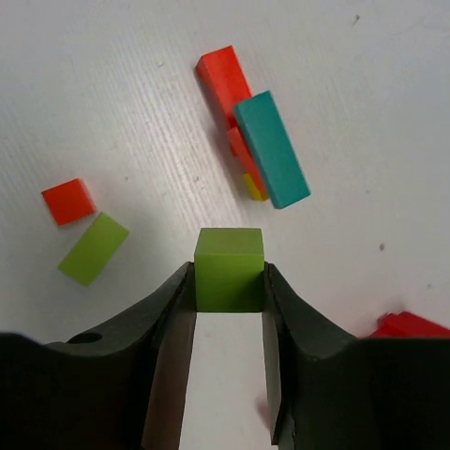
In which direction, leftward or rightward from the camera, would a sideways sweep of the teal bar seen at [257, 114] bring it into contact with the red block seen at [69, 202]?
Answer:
Leftward
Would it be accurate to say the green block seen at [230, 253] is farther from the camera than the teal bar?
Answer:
No
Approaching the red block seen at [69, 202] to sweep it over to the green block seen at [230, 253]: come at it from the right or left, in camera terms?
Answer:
Left
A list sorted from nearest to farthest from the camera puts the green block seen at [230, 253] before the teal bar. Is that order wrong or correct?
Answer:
Correct
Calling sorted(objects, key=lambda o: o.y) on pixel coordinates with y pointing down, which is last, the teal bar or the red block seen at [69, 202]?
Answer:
The red block
